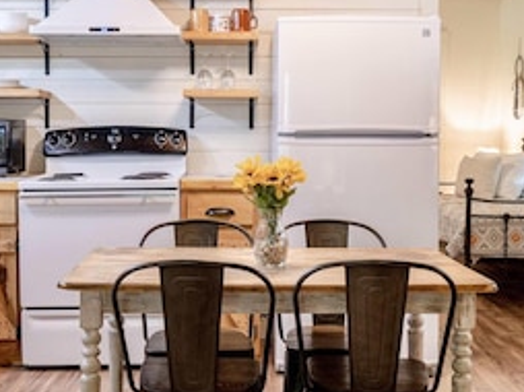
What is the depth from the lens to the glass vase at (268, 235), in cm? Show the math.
Edge pixels: (270, 208), (270, 268)
Physical size parallel to the image plane ≈ 19.0 cm
Size in the image = 268 - 208 = 60 px
Focal length ≈ 720 px
Distance from the camera = focal length × physical size / size in the image = 720 × 19.0 / 60 = 228.0 cm
